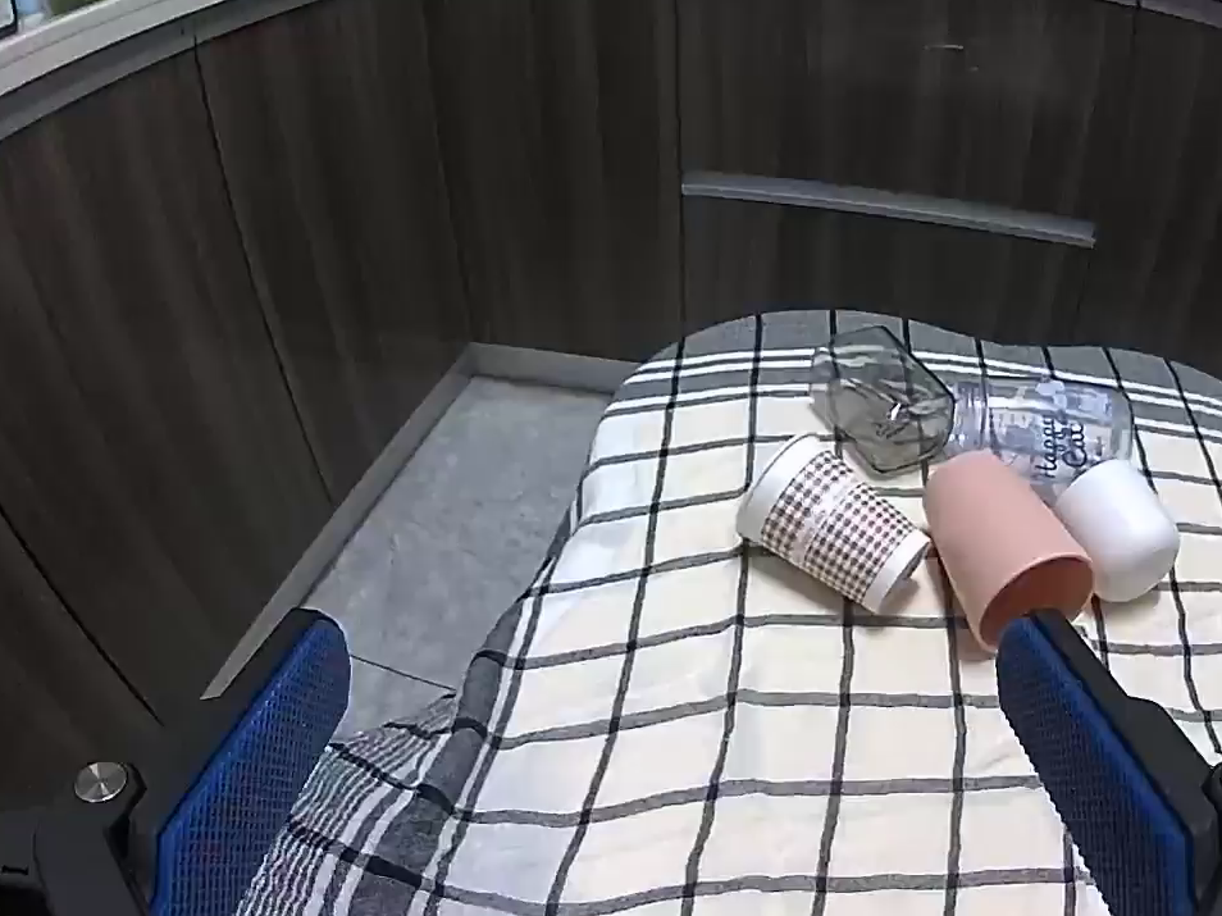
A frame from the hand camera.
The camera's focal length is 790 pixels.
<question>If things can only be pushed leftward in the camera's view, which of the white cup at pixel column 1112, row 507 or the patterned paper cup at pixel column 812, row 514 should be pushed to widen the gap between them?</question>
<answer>The patterned paper cup</answer>
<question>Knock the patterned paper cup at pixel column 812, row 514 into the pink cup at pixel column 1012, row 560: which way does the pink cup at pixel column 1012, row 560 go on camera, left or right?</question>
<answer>Right</answer>
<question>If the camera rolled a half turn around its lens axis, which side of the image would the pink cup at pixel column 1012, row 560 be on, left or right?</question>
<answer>Left</answer>
